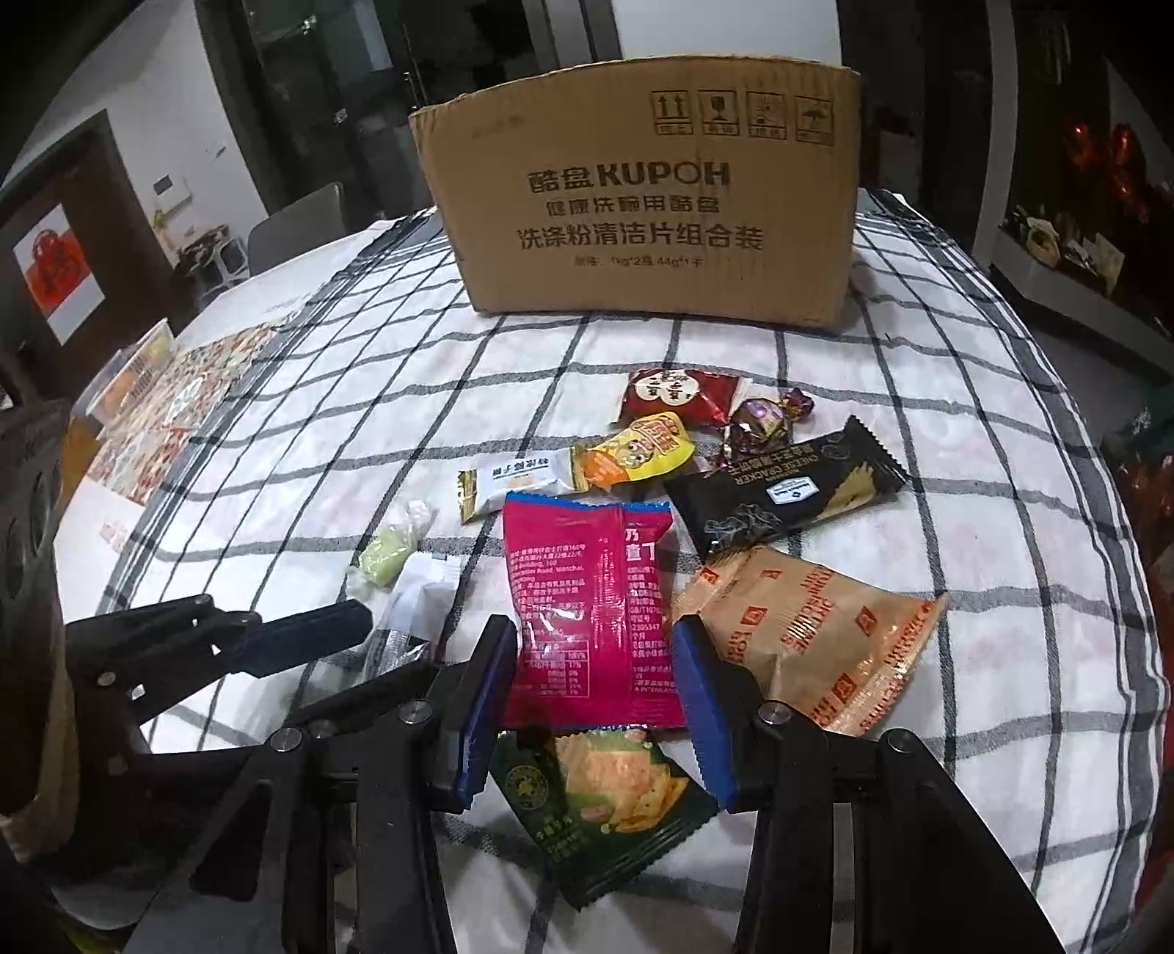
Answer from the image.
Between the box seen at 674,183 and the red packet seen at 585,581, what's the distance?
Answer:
188 mm
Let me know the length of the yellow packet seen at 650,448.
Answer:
44 mm
